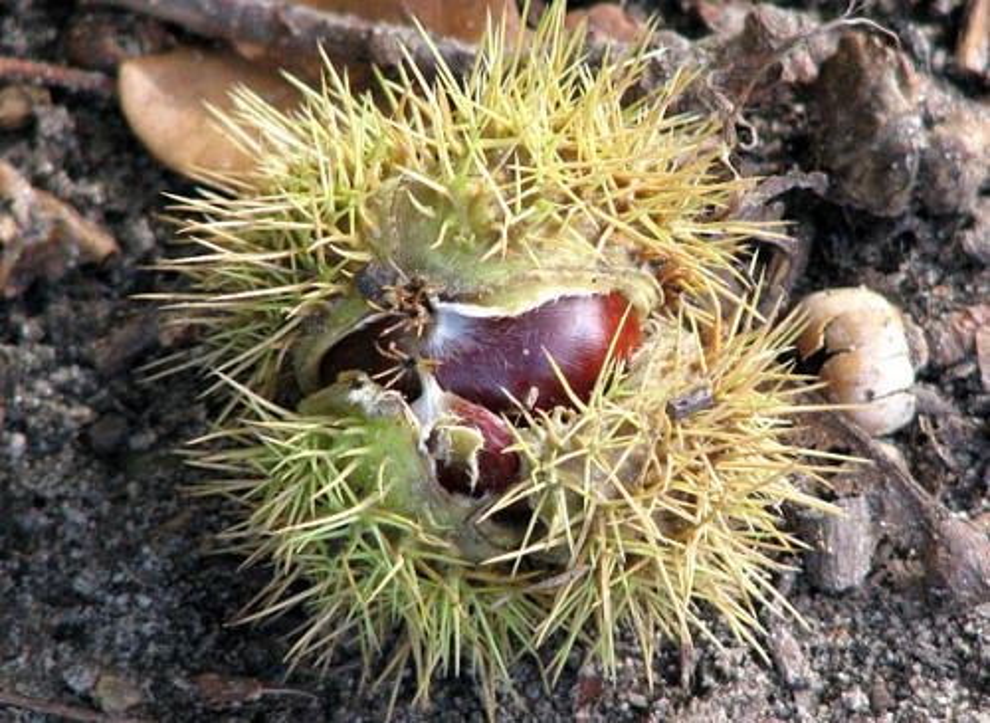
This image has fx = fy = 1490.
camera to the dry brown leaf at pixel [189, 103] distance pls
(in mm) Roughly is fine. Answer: 169
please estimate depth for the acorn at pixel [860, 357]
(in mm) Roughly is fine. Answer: 163
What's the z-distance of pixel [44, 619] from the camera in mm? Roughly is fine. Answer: 159
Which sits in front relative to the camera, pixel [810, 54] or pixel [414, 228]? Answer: pixel [414, 228]
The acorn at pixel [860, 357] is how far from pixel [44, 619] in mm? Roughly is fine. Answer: 92
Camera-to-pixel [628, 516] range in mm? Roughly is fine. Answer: 137
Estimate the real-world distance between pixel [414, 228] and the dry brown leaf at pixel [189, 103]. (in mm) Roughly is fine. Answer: 43
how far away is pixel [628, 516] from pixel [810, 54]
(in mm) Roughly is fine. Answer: 68
